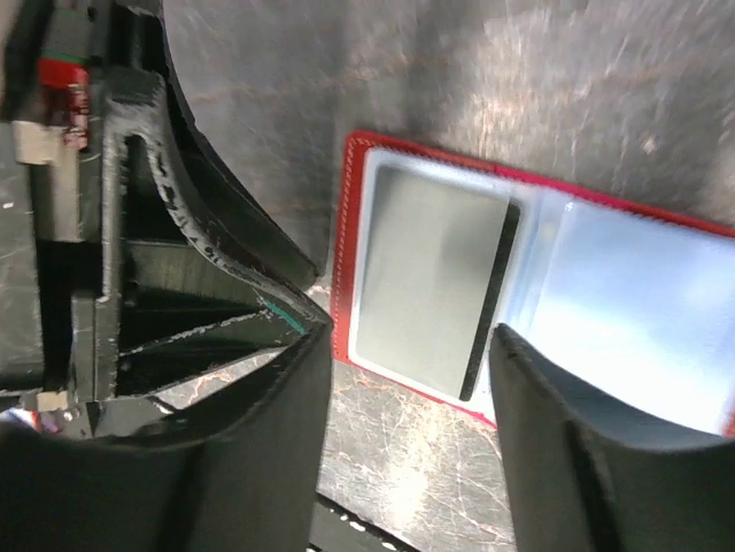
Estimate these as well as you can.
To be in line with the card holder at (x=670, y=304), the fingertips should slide 3 in right.
